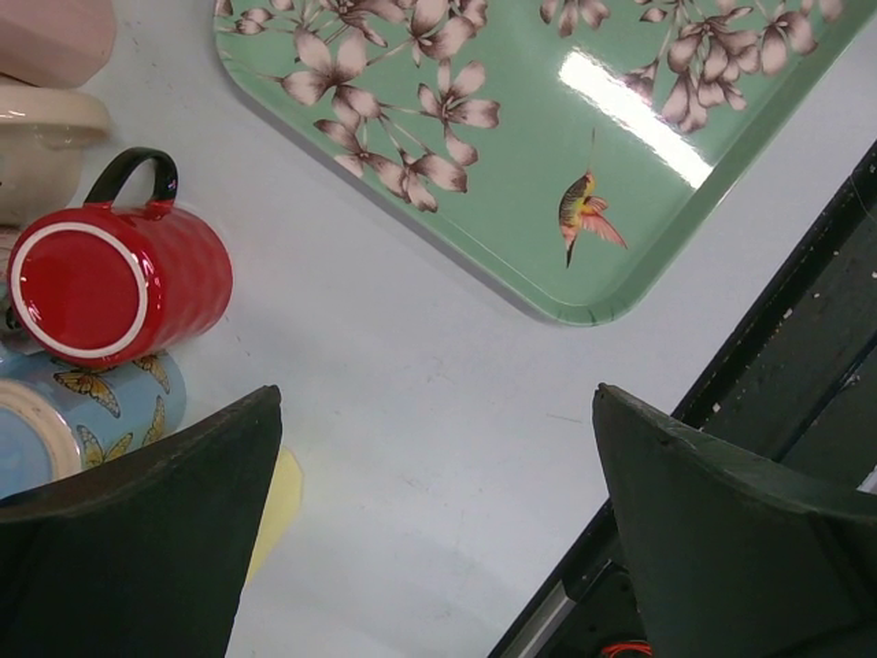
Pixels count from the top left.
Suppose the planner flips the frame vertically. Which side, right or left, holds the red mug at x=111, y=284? Left.
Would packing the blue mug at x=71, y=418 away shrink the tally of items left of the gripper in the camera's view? Yes.
